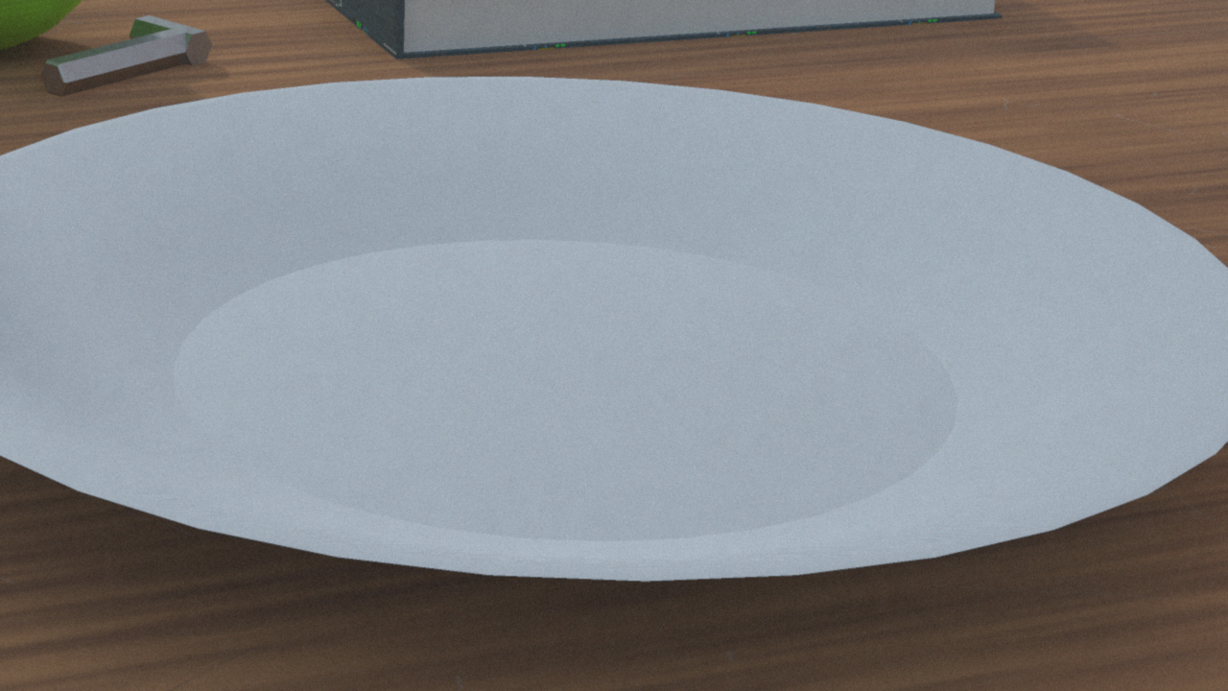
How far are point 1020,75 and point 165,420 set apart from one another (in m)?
0.304

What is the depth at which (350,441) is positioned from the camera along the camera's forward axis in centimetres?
44.2

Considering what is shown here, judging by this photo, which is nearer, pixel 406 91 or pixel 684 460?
pixel 684 460

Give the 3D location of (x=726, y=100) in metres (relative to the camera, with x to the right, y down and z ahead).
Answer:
(0.023, -0.051, 0.570)

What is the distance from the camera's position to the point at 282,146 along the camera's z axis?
544mm

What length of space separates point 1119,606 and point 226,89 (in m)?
0.296

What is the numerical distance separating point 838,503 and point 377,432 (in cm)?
7.6

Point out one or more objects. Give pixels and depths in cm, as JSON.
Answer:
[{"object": "plate", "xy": [593, 329], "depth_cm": 49.4}]

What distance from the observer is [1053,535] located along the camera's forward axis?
432mm

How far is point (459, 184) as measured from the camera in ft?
1.797

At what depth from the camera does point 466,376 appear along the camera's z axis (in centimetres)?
47.0

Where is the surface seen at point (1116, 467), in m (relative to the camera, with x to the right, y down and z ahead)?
(0.075, 0.018, 0.411)

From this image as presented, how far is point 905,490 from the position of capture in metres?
0.431

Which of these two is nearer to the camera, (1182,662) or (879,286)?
(1182,662)

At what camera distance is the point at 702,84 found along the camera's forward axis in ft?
2.158

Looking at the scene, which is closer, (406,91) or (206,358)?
(206,358)

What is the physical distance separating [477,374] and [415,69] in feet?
0.661

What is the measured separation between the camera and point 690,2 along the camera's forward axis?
694 millimetres
